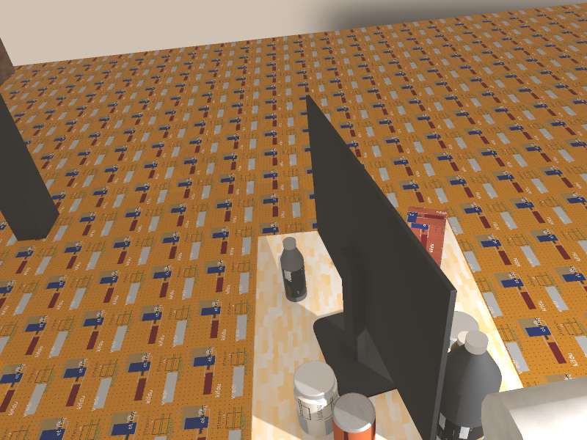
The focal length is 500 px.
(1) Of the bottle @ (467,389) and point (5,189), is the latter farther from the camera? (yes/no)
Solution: yes
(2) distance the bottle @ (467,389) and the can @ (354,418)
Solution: approx. 21.2 centimetres
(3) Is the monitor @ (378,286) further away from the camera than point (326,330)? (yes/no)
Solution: no
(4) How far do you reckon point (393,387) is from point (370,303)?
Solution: approx. 20.5 centimetres
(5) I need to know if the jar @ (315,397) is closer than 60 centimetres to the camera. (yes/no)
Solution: no
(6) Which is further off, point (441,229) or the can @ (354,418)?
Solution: point (441,229)
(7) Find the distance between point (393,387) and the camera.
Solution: approx. 97.9 centimetres
